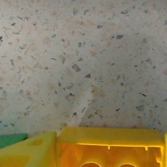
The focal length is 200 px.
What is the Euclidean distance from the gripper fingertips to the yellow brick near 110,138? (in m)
Something like 0.005 metres.
